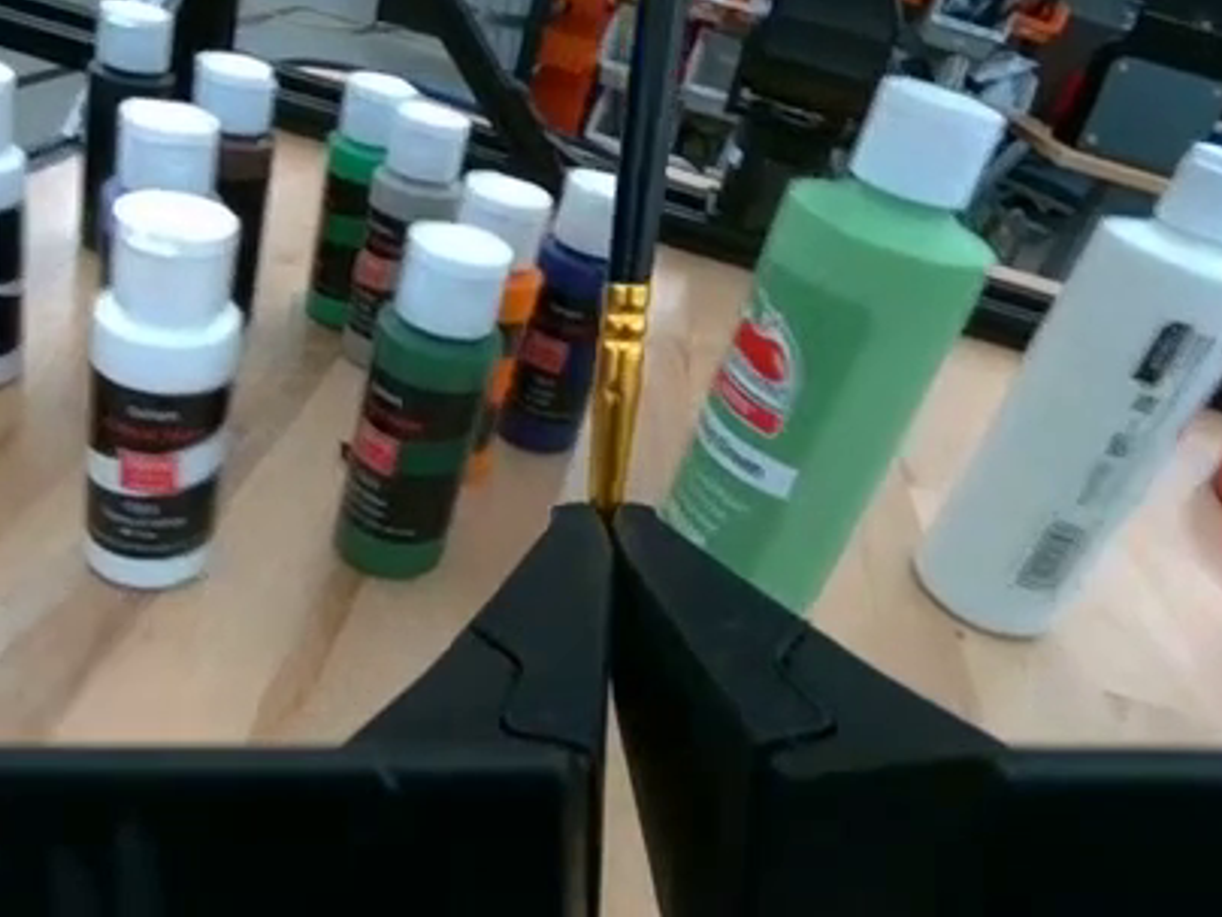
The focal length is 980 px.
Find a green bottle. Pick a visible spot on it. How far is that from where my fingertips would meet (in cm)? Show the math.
Where the fingertips would meet: at (600, 542), depth ≈ 10.9 cm
Green bottle: at (872, 270), depth ≈ 21.4 cm
Ahead = object depth − fingertip depth = 21.4 − 10.9 = 10.5 cm
Right of the fingertips ≈ 7.0 cm
Down from the fingertips ≈ -4.1 cm
Total distance = √(ahead² + right² + down²) = √(10.5² + 7.0² + (-4.1)²) = 13.3 cm
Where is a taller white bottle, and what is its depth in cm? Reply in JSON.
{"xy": [1159, 310], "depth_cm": 27.1}
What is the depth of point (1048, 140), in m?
1.88
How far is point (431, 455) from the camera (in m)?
0.26
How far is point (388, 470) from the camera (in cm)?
26.3
